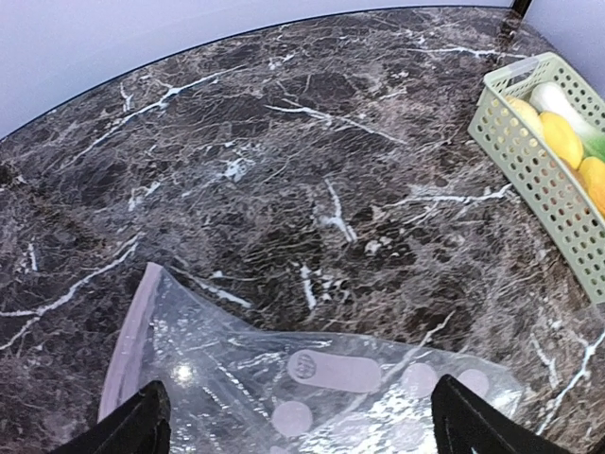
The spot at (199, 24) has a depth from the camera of 41.6 centimeters.
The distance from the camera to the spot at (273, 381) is 24.1 centimeters.
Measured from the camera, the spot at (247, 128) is 35.2 centimeters away.
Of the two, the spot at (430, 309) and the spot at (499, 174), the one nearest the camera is the spot at (430, 309).
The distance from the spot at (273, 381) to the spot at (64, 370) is 21.5 centimeters.
